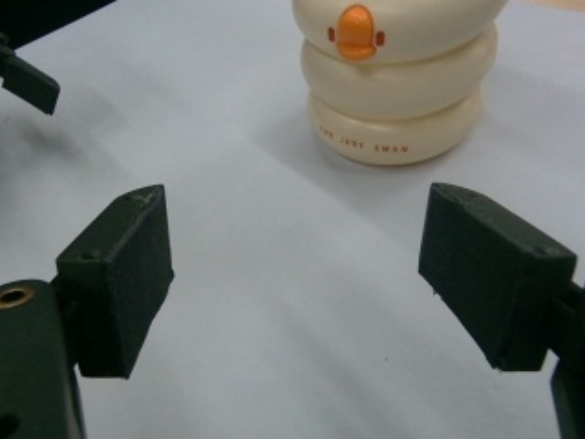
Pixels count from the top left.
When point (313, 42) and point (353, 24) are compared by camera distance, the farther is point (313, 42).
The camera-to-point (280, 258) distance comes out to 8.2 in.
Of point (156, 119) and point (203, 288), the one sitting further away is point (156, 119).
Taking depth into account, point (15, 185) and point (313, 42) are 9.5 in apart.
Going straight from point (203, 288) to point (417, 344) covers 4.1 in.
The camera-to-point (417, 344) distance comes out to 6.7 in.
